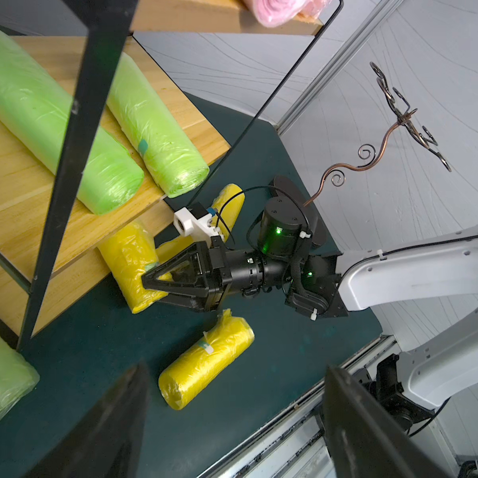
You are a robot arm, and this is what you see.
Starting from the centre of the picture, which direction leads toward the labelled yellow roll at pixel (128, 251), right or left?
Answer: left
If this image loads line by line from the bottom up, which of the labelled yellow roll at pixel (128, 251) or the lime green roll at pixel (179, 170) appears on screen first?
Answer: the labelled yellow roll
